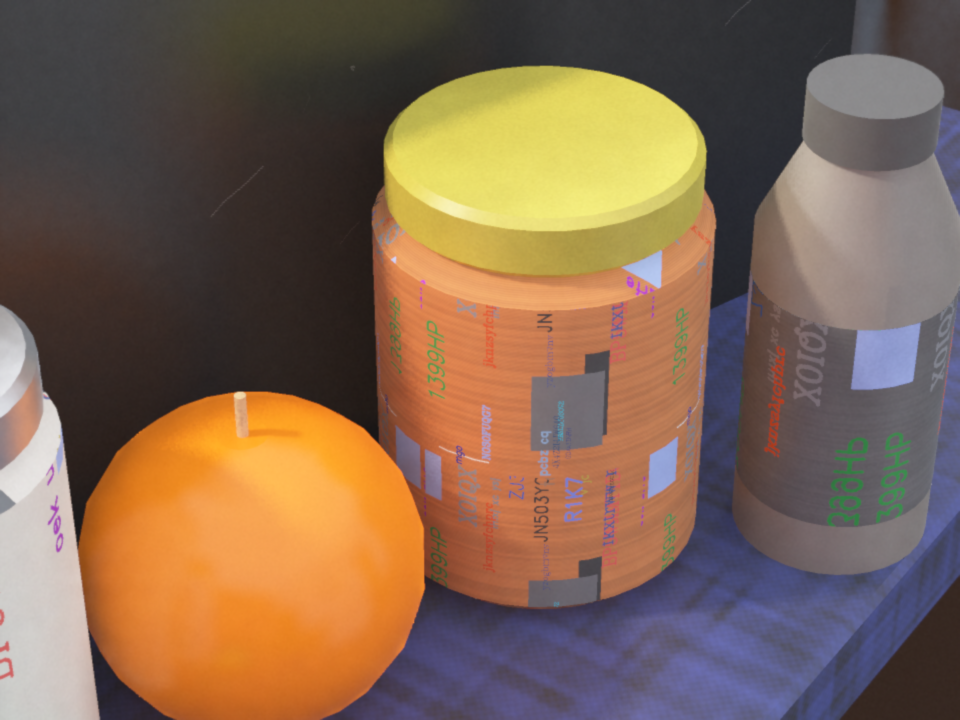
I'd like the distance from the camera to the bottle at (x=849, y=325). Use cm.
approximately 51.8cm
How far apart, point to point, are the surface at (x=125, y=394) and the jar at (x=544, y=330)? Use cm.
approximately 10.4cm
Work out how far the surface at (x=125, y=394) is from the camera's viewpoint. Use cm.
approximately 53.4cm
